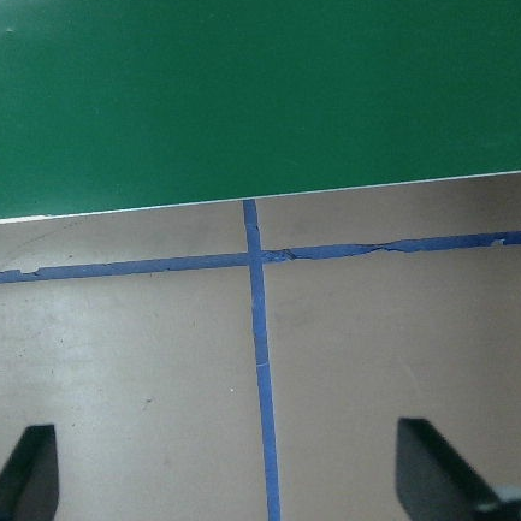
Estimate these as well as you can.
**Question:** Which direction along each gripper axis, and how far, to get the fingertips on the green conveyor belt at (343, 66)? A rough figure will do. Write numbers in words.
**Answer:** Right by nine centimetres, then up by fourteen centimetres, then forward by twenty-one centimetres

